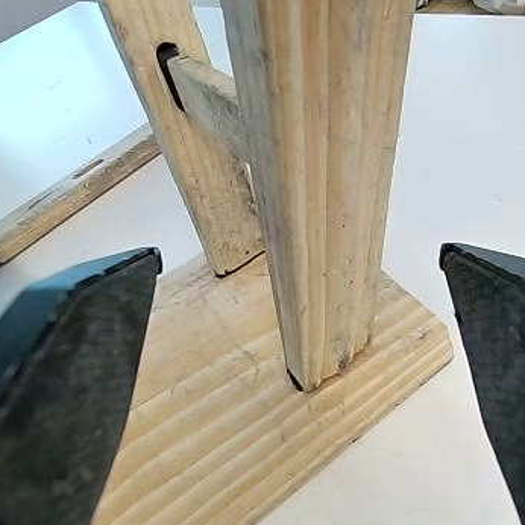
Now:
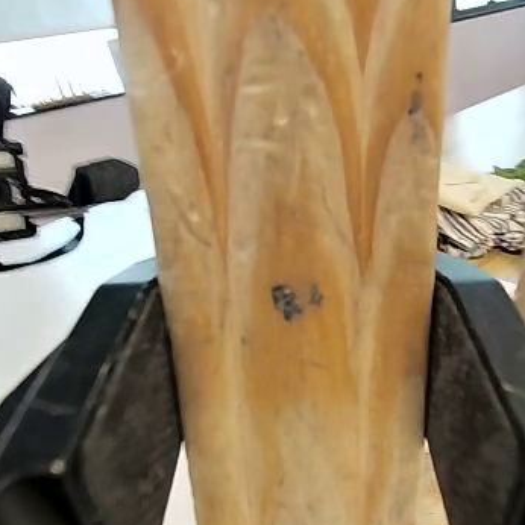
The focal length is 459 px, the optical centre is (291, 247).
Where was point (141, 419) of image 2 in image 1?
on the gripper
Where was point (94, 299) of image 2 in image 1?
on the gripper
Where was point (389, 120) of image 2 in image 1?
moved
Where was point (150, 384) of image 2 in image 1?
on the gripper
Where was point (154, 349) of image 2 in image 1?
on the gripper
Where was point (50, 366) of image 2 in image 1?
on the gripper
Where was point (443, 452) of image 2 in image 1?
on the gripper
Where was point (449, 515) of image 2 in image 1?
on the gripper
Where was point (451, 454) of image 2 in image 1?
on the gripper
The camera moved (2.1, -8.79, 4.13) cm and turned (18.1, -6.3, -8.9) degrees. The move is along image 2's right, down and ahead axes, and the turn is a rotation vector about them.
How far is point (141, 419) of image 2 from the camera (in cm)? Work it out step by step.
Match in image 1: it moves with the camera, so can't triangulate
Estimated depth ≈ 6.4 cm
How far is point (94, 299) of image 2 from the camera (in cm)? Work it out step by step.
Match in image 1: it moves with the camera, so can't triangulate
Estimated depth ≈ 7.0 cm
